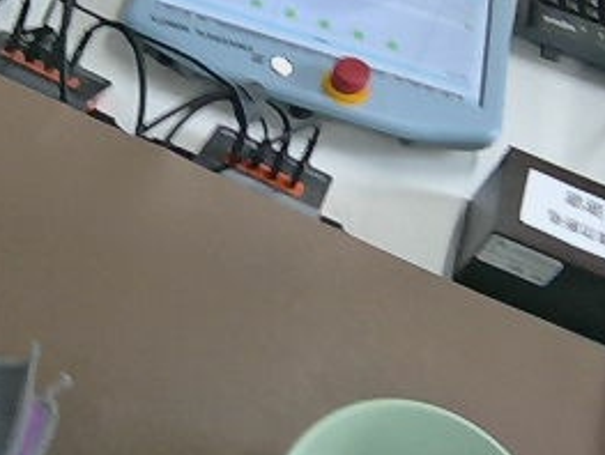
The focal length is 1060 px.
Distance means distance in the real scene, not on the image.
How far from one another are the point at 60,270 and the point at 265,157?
206 mm

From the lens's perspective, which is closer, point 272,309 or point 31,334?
point 31,334

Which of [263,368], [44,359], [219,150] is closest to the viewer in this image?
[44,359]

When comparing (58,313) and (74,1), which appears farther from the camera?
(74,1)

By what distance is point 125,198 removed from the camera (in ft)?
1.950

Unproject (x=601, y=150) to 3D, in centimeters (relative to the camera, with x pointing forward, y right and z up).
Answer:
(86.1, 23.8, 6.2)

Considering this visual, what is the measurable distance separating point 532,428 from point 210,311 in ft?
0.610

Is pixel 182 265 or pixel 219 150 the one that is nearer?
pixel 182 265

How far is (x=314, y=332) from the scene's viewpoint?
1.916 feet

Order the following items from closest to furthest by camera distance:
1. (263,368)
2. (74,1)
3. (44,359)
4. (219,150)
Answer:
(44,359), (263,368), (219,150), (74,1)

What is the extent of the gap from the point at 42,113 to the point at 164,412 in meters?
0.193

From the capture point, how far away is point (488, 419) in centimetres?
58.8

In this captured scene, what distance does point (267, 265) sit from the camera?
0.599 m

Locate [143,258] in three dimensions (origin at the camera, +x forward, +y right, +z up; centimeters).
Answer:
(57.6, -8.6, -1.7)

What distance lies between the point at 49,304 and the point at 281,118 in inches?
10.51

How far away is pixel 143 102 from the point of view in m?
0.721

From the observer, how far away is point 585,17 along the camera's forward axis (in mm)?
900

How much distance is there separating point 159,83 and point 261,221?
19.1cm

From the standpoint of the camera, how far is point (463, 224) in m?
0.761

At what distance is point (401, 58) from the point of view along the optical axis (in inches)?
32.23

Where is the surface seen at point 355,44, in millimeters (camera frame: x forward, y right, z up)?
(813, 41, 141)

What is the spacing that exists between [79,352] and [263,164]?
230 millimetres

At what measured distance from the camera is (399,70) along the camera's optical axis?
81.1 centimetres
